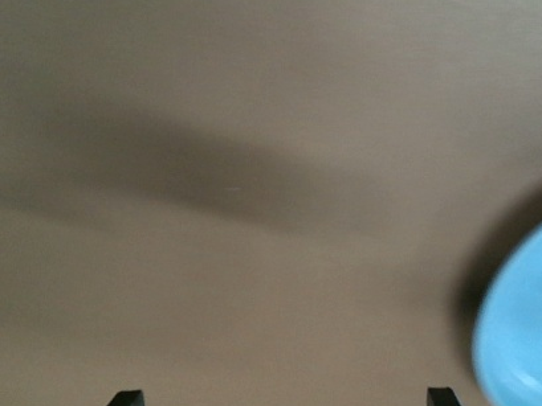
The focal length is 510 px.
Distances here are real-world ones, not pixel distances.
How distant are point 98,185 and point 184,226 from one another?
0.163 ft

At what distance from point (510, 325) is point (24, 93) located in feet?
0.967

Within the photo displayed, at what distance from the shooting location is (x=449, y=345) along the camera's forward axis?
312 mm

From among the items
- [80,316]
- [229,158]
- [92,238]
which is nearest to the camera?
[229,158]

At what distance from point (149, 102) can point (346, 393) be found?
220 mm

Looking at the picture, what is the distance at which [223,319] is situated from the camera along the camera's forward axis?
314 mm

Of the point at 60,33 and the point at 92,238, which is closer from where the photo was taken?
the point at 60,33

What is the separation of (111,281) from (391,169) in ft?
0.568

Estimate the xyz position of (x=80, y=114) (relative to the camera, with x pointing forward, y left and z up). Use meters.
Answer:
(0.267, 0.095, 0.044)

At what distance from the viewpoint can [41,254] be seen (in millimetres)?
304

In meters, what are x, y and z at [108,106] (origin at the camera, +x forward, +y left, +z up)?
(0.264, 0.080, 0.048)

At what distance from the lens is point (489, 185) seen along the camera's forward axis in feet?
0.869

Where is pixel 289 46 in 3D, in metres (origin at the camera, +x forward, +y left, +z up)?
(0.245, -0.009, 0.074)

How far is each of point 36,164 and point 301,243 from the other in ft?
0.479

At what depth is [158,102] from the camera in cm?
26.1

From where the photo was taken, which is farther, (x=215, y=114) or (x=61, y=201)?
(x=61, y=201)

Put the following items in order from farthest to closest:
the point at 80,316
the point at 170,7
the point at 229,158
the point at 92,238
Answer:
the point at 80,316 → the point at 92,238 → the point at 229,158 → the point at 170,7

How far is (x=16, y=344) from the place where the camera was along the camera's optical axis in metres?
0.334

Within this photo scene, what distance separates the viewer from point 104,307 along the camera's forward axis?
317mm

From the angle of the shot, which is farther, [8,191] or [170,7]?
[8,191]

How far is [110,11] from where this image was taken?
245 millimetres

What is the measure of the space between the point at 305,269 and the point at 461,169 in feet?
0.338

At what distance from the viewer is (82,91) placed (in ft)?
0.859
